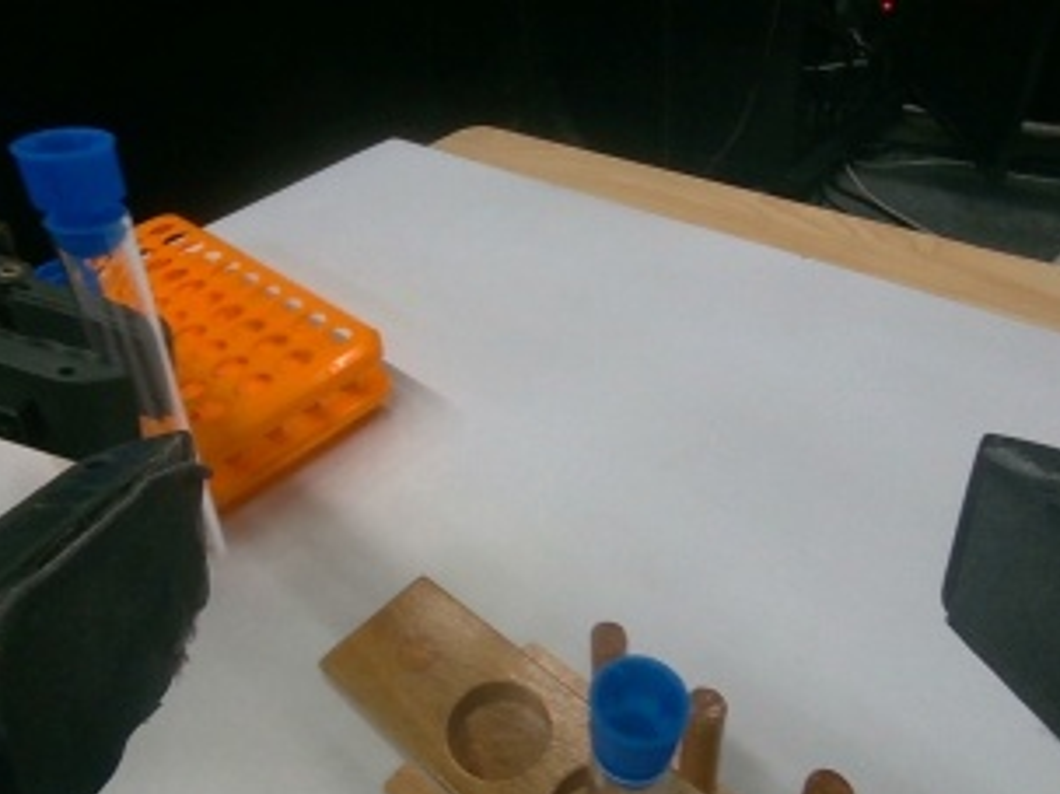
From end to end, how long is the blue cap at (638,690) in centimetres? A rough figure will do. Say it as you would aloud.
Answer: Two centimetres
